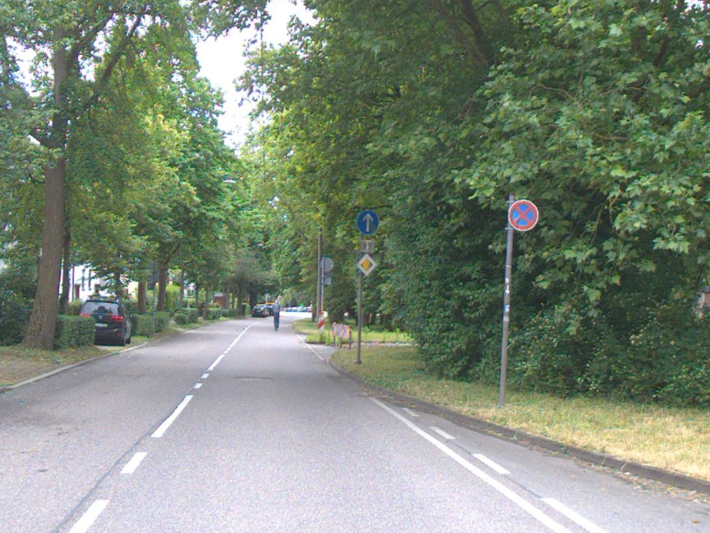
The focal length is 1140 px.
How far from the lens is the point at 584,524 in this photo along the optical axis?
8514 mm

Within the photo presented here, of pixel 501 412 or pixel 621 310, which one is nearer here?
pixel 501 412

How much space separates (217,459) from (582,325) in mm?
8344

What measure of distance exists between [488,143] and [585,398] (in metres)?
4.03

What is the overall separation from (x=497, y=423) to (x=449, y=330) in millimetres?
6096

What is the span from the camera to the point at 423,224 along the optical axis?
73.8 ft

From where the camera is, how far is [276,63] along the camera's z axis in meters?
27.4

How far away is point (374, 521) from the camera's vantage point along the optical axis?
847 cm

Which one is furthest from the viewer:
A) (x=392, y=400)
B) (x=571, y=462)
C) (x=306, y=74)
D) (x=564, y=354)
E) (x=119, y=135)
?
(x=119, y=135)

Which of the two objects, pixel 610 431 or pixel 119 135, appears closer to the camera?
pixel 610 431

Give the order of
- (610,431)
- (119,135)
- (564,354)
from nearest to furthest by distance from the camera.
(610,431)
(564,354)
(119,135)

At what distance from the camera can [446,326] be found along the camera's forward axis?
21385 mm

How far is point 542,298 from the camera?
69.1ft

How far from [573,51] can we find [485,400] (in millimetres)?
5611

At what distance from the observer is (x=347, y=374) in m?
27.2

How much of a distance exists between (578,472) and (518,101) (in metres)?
8.95

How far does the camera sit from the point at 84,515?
332 inches

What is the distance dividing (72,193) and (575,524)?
2432 centimetres

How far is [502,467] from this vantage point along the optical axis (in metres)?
11.6

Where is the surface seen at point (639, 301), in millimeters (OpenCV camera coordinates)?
(4458, 525, 18254)

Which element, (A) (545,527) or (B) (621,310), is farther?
(B) (621,310)

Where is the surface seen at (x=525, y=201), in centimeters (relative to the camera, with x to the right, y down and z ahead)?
(279, -101, 1902)

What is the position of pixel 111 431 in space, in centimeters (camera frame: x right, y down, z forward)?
(-307, 199, 1414)
